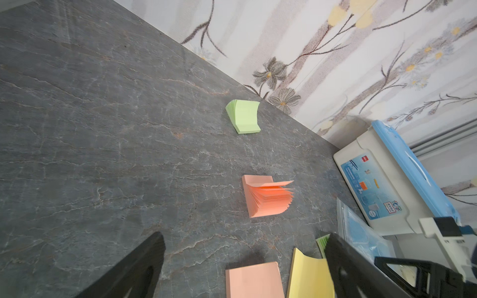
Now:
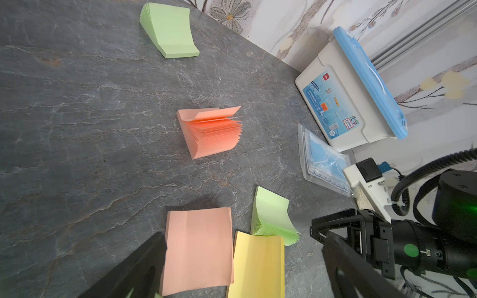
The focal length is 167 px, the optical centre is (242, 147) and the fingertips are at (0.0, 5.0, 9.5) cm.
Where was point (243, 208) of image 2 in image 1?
[286, 275]
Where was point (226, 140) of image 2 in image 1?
[278, 207]
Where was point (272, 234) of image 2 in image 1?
out of view
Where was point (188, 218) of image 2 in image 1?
[244, 274]
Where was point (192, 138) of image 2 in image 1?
[253, 200]
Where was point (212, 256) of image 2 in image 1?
out of view
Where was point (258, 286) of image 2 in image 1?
out of view
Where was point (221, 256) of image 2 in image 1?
out of view
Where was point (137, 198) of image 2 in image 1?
[211, 243]
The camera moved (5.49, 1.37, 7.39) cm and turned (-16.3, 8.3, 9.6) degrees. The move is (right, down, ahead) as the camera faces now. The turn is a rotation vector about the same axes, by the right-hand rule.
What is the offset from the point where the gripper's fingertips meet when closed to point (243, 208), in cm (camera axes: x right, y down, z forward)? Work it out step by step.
In image 1: (286, 275)
Lens distortion: small
Corrected for the turn = (286, 275) rotated by (16.3, -8.3, -9.6) degrees = (270, 204)
Parallax in x = 270 - 243 = 27 px
Pixels from centre = 270 - 242 = 28 px
Depth = (focal length × move right - pixels from centre × move ahead) / parallax = (167 × 5.49 - 28 × 7.39) / 27 = (916.83 - 206.92) / 27 = 709.91 / 27 = 26.3 cm
Right of the camera ≈ 0.1 cm
Down from the camera ≈ 9.0 cm
Offset = (right, down, depth) - fingertips = (0.1, 9.0, 26.3) - (0.0, 5.0, 9.5) = (0.1, 4.0, 16.8) cm
Between the fingers? no
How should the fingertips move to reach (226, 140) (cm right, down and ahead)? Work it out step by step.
In image 1: (278, 207)
Lens distortion: small
Corrected for the turn = (278, 207) rotated by (16.3, -8.3, -9.6) degrees = (257, 152)
Parallax in x = 257 - 226 = 31 px
Pixels from centre = 257 - 242 = 15 px
Depth = (focal length × move right - pixels from centre × move ahead) / parallax = (167 × 5.49 - 15 × 7.39) / 31 = (916.83 - 110.85) / 31 = 805.98 / 31 = 26.0 cm
Right of the camera = (x - centre x) × depth / focal length = (226 - 242) × 26.0 / 167 = -2.5 cm
Down from the camera = (y - centre y) × depth / focal length = (140 - 147) × 26.0 / 167 = -1.1 cm
Offset = (right, down, depth) - fingertips = (-2.5, -1.1, 26.0) - (0.0, 5.0, 9.5) = (-2.5, -6.1, 16.5) cm
Between the fingers? no
